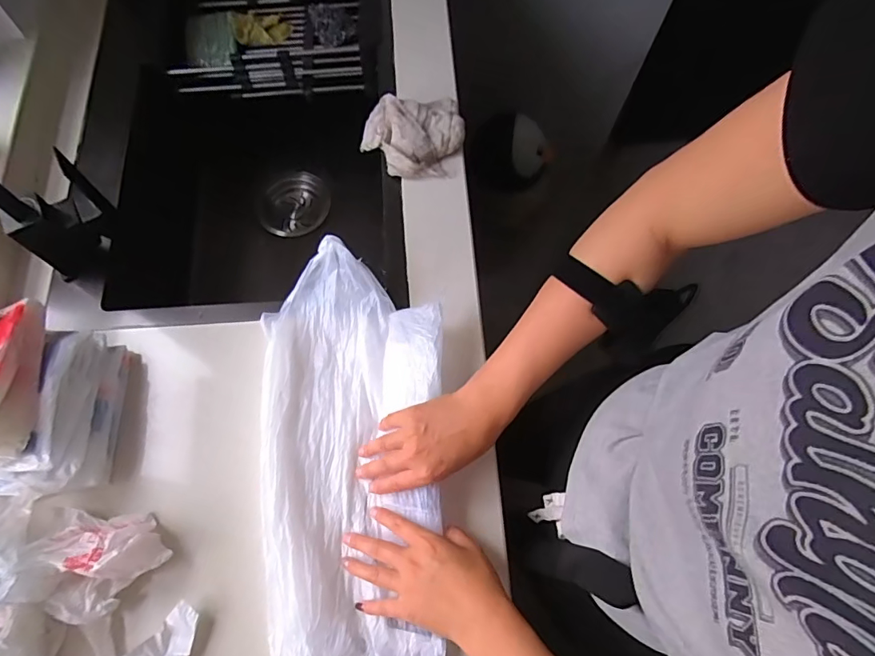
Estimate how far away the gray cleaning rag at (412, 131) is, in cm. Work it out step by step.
Opposite edges: (362, 137), (465, 137)
Actual size ~ 14.0 cm
Size in the image = 465 - 362 = 103 px
Focal length ~ 470 px
Distance = focal length * actual size / size in the image = 470 * 14.0 / 103 = 63.9 cm
